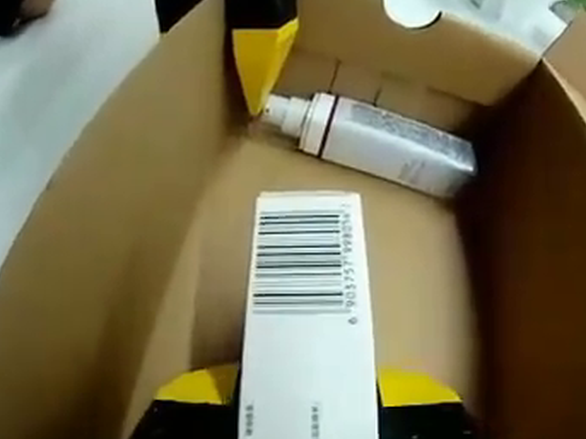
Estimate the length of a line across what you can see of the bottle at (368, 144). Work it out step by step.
Actual size ≈ 3.3 cm
Opposite edges: (360, 169), (380, 109)
Size in the image = √((380 − 360)² + (169 − 109)²) = 63 px
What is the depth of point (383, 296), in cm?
15.2
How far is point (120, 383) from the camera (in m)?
0.098
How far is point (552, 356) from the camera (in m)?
0.101
